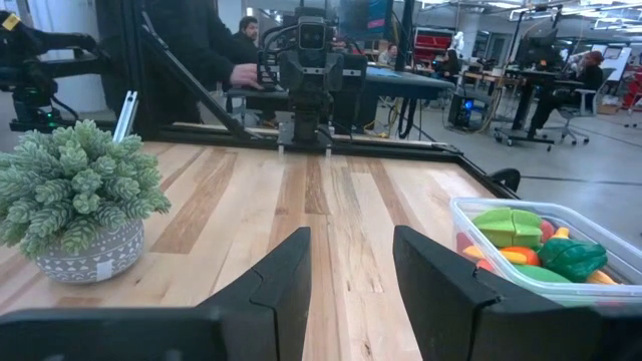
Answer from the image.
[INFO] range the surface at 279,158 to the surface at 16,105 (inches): 23
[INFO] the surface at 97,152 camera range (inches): 12
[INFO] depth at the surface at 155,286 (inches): 13
